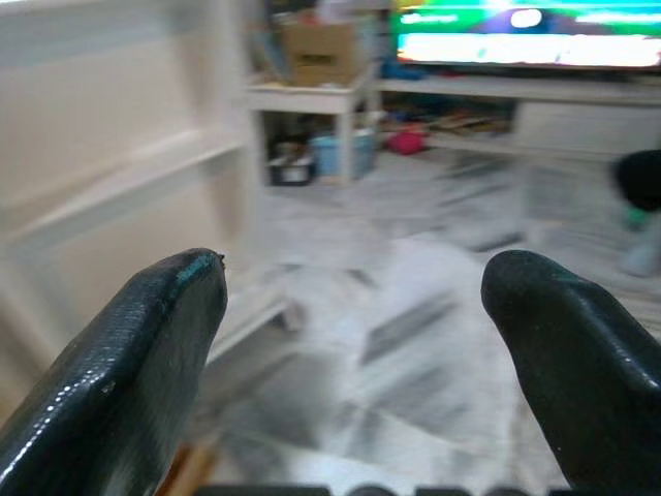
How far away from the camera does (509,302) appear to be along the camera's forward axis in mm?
92

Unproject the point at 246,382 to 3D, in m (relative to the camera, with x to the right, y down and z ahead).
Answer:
(-0.202, 0.307, 0.962)

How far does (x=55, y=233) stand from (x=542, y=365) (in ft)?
1.740

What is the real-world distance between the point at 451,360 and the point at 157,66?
0.827 meters

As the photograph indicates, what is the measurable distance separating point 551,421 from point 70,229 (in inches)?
21.11

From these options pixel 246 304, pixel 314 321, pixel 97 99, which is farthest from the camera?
pixel 314 321

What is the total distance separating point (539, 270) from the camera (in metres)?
0.087

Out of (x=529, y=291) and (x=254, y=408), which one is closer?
(x=529, y=291)

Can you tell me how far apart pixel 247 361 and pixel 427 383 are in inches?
16.59

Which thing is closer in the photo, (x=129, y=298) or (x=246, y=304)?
(x=129, y=298)

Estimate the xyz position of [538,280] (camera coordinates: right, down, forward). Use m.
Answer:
(0.041, 0.006, 0.084)

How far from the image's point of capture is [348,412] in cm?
89.3

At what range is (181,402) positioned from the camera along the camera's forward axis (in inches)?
3.00

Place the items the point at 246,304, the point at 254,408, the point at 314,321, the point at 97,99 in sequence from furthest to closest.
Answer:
the point at 314,321
the point at 254,408
the point at 246,304
the point at 97,99

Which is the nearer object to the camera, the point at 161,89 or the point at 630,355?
the point at 630,355

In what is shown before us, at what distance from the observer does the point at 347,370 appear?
3.193 feet

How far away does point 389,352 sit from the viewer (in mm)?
1003

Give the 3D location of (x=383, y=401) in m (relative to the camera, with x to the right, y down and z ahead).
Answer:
(0.105, 0.330, 0.908)

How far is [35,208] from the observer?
1.498 ft

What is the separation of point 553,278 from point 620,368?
0.023 m

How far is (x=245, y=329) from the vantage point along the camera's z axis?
764 mm

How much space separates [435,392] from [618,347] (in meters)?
0.920

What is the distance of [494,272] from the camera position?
0.327ft
